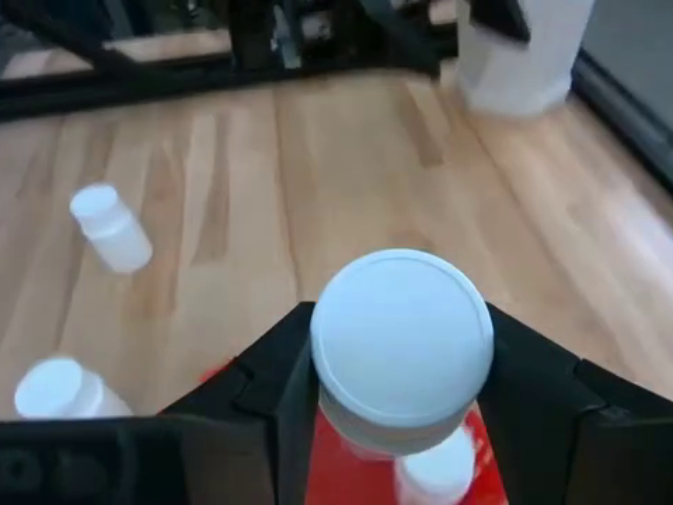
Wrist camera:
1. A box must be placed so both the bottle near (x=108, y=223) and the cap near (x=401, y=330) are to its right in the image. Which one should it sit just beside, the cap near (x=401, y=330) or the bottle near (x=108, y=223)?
The bottle
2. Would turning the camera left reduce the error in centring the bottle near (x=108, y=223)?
Yes
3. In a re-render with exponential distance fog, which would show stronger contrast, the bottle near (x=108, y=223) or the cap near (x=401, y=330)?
The cap
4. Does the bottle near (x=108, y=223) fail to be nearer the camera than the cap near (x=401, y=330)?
Yes
